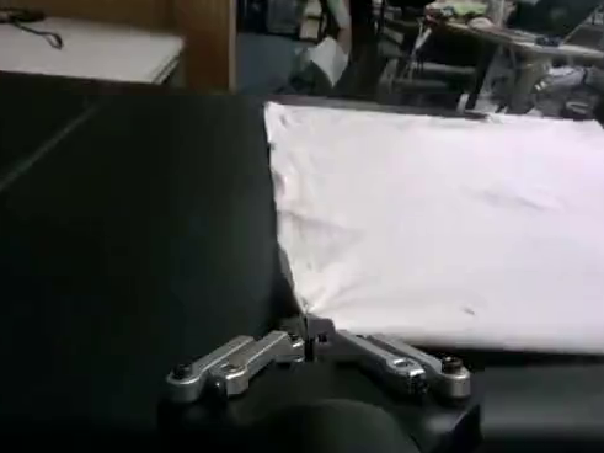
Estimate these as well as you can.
Prompt: Camera distance of the point at (123, 235)? No need to be exact.
Response: 32cm

Prompt: What's the distance to the point at (575, 250) from the camera position? No need to be exact.
Response: 36cm

Prompt: I'm trying to tell which is farther from the camera, the point at (118, 91) or the point at (49, 369).
Response: The point at (118, 91)

Prompt: distance the point at (541, 339) and the point at (575, 250)
No need to be exact.
Response: 14cm

Prompt: Going by depth from the camera, is the point at (235, 154) the nearer one relative to the point at (119, 53)? Write 1 for yes and 0 for no.
Response: 1

